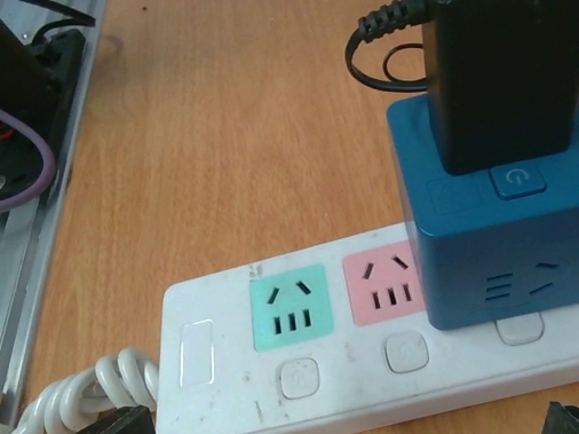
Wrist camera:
If the aim is to nudge the socket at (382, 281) so it ends up further from the power button at (516, 180), should the gripper contact the socket on its left or right side from the camera's perspective? -> right
If a fog effect that thickens with distance were added to this image, which of the socket or the power button at (516, 180) would stay more clearly visible? -> the power button
If a robot told to pick up whichever of the power button at (516, 180) or the socket is on the left grabbed the wrong one, which did it grab? -> the power button
If an ultrasonic sensor beside the lens pinged both, which echo would return last: the socket or the power button at (516, 180)? -> the socket
If you cropped rows off the bottom of the photo one at a time, which of the power button at (516, 180) or the socket would disappear first? -> the socket
